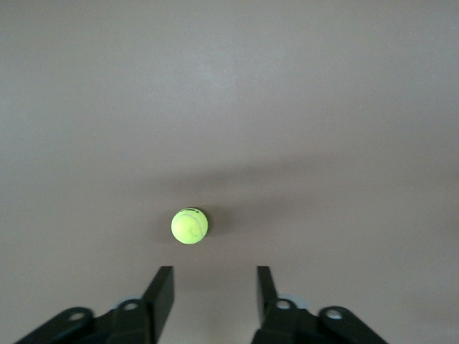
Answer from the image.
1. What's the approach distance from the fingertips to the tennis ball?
approximately 31.1 cm
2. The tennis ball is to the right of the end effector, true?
no
